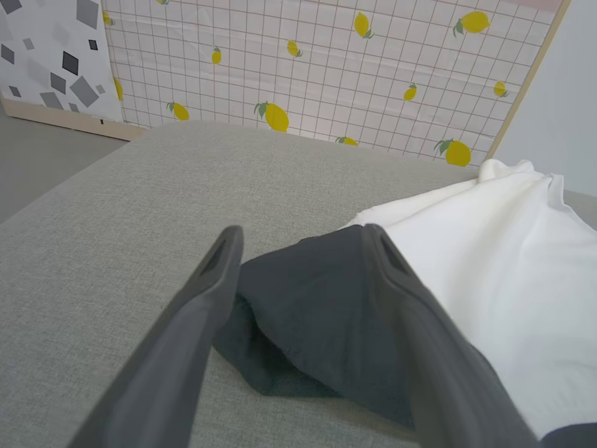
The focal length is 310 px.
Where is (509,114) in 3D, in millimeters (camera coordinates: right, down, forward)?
(601, -312, 849)

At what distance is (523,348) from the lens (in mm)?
218

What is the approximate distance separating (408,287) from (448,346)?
1.8cm

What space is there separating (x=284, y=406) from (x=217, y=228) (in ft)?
0.500

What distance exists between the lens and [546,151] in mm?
1046

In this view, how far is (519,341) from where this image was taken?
22.0cm

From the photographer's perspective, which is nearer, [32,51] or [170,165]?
[170,165]

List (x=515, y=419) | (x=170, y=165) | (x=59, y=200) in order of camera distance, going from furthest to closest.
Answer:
(x=170, y=165)
(x=59, y=200)
(x=515, y=419)

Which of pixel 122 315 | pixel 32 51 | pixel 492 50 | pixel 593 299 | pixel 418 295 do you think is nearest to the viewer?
pixel 418 295

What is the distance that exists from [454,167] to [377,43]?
1.740 ft

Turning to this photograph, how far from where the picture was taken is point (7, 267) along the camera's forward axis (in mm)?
222

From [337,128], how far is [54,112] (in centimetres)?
104.0

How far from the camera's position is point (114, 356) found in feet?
0.596

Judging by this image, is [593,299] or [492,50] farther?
[492,50]

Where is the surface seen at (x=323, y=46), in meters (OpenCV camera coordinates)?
(0.069, -0.494, 0.820)

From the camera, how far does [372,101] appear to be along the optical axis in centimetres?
88.4

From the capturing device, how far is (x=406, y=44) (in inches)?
30.97

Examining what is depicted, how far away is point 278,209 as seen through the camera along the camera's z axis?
299 mm

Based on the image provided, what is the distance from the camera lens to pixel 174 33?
2.786 ft

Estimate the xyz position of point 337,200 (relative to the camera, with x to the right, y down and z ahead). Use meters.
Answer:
(0.042, -0.027, 0.323)

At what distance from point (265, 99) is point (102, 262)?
0.814m

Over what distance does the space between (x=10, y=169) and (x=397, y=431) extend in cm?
120.0
